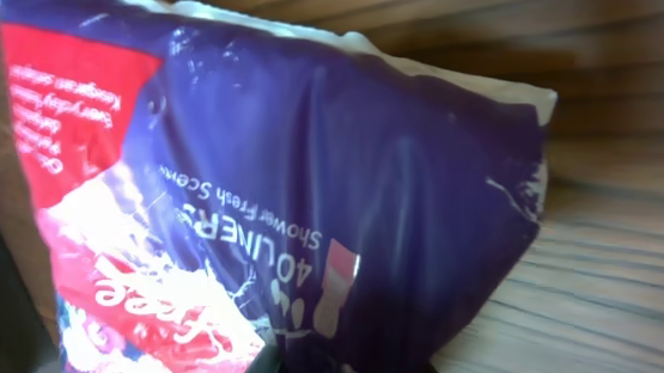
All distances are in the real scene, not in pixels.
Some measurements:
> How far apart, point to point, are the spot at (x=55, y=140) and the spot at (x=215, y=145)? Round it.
Approximately 6 cm
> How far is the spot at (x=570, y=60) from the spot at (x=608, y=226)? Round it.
Approximately 4 cm
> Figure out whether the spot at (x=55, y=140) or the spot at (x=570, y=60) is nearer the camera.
The spot at (x=570, y=60)
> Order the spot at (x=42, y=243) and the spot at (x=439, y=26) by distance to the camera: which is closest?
The spot at (x=439, y=26)
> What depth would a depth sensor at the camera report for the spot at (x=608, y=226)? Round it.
Approximately 9 cm
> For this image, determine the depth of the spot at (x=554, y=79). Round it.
Approximately 9 cm
